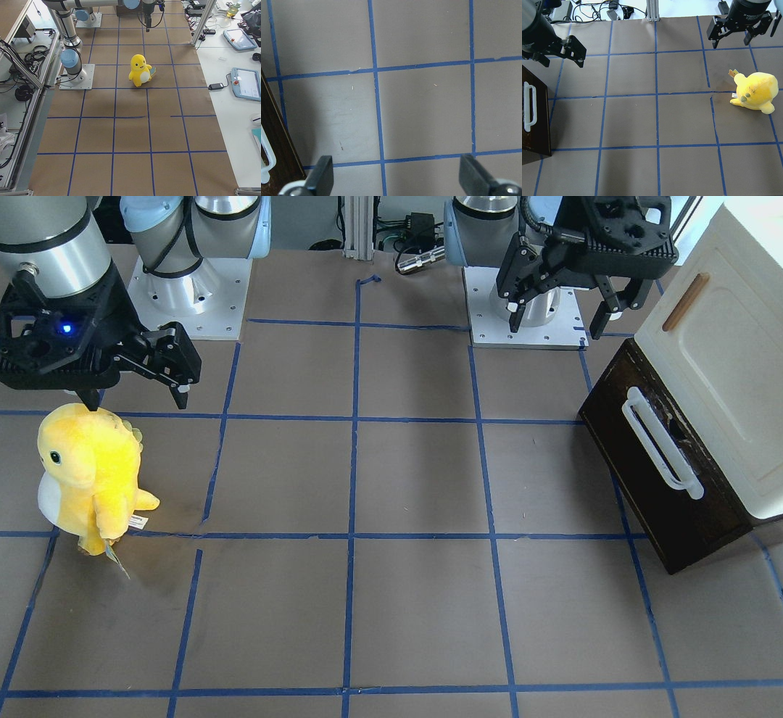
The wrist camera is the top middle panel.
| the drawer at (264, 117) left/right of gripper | left |
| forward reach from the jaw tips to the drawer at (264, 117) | 29.2 centimetres |
